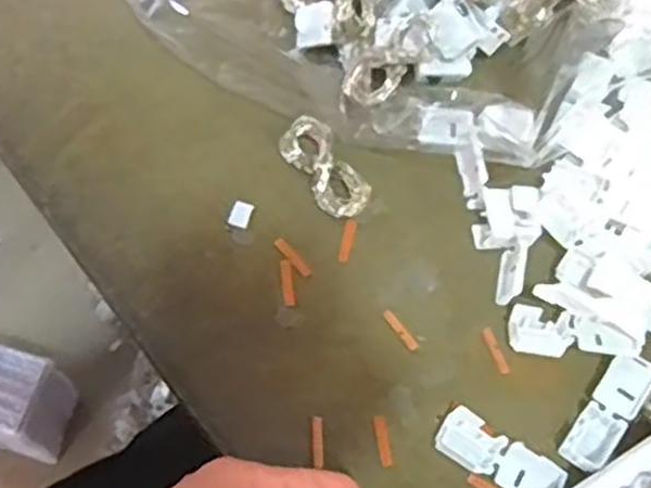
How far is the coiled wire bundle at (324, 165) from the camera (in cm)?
38.2
